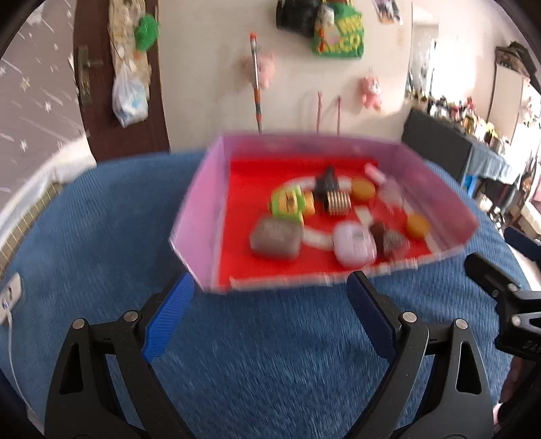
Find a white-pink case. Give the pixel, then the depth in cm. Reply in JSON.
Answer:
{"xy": [353, 244], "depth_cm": 18.6}

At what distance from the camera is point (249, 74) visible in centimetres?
105.9

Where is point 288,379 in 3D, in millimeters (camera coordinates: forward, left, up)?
(118, -15, -120)

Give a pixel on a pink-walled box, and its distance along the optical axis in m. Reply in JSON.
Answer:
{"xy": [196, 216], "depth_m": 0.178}

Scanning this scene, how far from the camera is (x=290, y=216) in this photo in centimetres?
22.4

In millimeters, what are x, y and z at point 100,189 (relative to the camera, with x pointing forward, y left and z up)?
(304, 323, 51)

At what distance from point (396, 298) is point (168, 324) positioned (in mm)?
193

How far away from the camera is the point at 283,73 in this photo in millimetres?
1080

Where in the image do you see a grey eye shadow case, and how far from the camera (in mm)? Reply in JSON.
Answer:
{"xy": [276, 238], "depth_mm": 197}

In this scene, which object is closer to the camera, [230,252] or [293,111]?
[230,252]

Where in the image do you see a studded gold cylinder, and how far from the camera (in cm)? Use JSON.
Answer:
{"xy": [338, 202], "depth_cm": 24.4}

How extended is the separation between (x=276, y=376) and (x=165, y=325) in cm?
9.8

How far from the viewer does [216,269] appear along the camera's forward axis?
0.621 feet

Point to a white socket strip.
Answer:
(8, 297)

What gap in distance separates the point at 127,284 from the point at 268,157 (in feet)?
0.842

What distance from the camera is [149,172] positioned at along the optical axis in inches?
13.46

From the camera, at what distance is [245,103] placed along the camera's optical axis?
1217mm

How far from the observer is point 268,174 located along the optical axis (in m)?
0.318

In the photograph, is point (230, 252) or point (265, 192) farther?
point (265, 192)

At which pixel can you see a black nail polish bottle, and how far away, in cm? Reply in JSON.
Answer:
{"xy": [327, 184], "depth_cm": 27.2}

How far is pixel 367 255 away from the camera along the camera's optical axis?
17.8cm

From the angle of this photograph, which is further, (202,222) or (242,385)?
(202,222)

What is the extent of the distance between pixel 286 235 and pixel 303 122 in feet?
4.271
